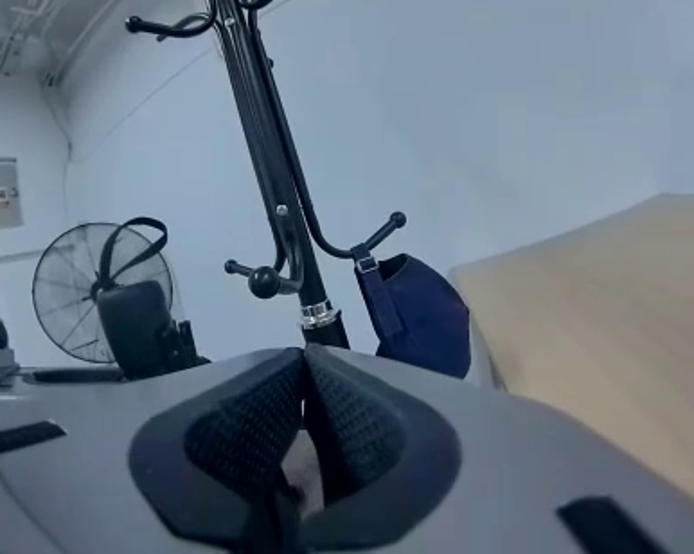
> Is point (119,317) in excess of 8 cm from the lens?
yes
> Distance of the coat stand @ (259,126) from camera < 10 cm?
no
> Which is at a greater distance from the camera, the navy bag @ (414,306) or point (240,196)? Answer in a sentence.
Point (240,196) lies farther out.
